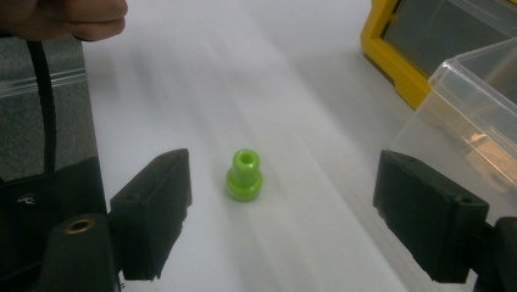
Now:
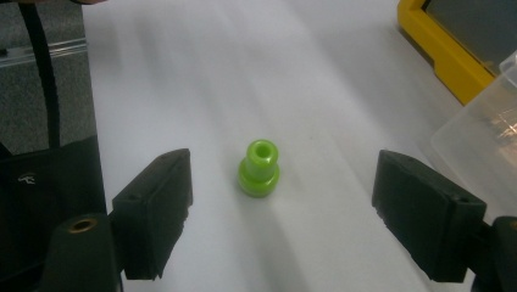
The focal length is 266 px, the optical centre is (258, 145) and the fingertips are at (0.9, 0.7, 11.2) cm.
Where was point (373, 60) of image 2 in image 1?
[342, 81]
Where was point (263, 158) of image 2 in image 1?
[246, 164]
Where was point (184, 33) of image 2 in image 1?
[175, 62]
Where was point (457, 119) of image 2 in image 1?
[411, 124]
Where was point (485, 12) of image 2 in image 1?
[429, 40]
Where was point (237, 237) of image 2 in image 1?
[227, 238]
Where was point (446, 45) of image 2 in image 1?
[402, 67]
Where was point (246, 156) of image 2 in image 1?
[232, 165]
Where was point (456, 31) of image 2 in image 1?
[409, 55]
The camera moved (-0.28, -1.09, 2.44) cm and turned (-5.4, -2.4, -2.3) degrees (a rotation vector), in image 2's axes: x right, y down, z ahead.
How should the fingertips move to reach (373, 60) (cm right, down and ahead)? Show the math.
Match in image 1: (342, 81)
Lens distortion: small
Without the rotation = (342, 81) rotated by (5.4, 2.4, 2.3) degrees = (360, 56)
Parallax in x = 360 - 373 = -13 px
Pixels from centre = 360 - 258 = 102 px
Depth = (focal length * move right - pixels from centre * move ahead) / parallax = (266 * (-0.28) - 102 * 2.44) / (-13) = (-74.48 - 248.88) / (-13) = -323.36 / (-13) = 24.9 cm
Right of the camera ~ 10.9 cm
Down from the camera ~ -8.1 cm
From the fingertips = (right, down, depth) - fingertips = (10.9, -8.1, 24.9) - (0.9, 0.7, 11.2) = (10.0, -8.8, 13.7) cm
Between the fingers? no
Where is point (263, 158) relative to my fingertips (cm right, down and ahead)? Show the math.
Match in image 1: (246, 164)
Lens distortion: small
Without the rotation = (246, 164) rotated by (5.4, 2.4, 2.3) degrees = (257, 139)
Parallax in y = 139 - 158 = -19 px
Pixels from centre = 139 - 145 = -6 px
Depth = (focal length * move down - pixels from centre * move ahead) / parallax = (266 * (-1.09) - (-6) * 2.44) / (-19) = (-289.94 - (-14.64)) / (-19) = -275.3 / (-19) = 14.5 cm
Right of the camera = (x - centre x) * depth / focal length = (263 - 258) * 14.5 / 266 = 0.3 cm
Down from the camera = (y - centre y) * depth / focal length = (158 - 145) * 14.5 / 266 = 0.7 cm
From the fingertips = (right, down, depth) - fingertips = (0.3, 0.7, 14.5) - (0.9, 0.7, 11.2) = (-0.6, 0.0, 3.3) cm
Between the fingers? no
